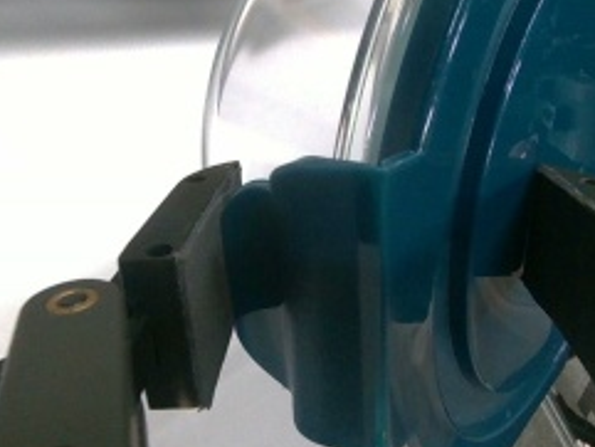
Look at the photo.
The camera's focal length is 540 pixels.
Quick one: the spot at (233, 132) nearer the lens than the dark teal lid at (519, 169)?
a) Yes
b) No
b)
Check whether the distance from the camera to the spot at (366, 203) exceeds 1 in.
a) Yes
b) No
a)
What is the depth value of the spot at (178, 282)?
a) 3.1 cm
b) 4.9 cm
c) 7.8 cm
c)
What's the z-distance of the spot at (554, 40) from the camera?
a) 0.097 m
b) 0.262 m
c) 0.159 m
a)
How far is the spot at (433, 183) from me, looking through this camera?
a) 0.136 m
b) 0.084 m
b)
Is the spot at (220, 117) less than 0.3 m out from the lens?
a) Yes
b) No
a)
